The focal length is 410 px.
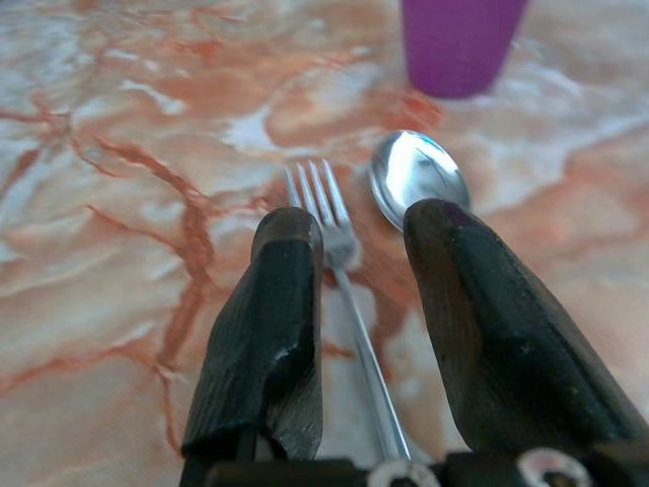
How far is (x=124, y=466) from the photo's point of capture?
0.132 metres

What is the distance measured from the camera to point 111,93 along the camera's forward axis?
29.8cm

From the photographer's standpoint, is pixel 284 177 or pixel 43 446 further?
pixel 284 177

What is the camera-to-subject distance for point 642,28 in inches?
10.19

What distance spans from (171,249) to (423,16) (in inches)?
6.63

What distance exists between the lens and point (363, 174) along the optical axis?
0.205 metres

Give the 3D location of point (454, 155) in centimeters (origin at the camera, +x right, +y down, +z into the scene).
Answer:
(6.6, -4.3, 20.5)

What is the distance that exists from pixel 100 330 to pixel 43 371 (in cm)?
2.4

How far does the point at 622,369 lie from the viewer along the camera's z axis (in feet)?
0.425

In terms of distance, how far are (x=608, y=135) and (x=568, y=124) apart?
0.019 m

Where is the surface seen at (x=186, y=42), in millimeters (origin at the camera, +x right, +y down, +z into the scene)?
(-115, -166, 340)

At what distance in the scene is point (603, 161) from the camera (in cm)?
18.8

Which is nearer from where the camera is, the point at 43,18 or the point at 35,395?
the point at 35,395

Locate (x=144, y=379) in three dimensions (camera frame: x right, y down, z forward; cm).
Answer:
(-6.6, 5.2, 15.1)

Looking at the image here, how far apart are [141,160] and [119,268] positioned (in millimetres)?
79

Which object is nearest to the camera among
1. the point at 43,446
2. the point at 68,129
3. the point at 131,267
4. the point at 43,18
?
the point at 43,446

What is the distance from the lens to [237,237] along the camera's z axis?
19.0cm

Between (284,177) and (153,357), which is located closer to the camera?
(153,357)

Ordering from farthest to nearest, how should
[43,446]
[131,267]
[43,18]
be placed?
[43,18] > [131,267] > [43,446]

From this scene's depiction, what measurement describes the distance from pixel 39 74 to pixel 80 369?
0.978ft

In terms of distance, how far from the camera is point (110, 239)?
20.1 cm

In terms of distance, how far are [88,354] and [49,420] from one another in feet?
0.082

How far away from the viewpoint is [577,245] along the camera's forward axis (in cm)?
16.2
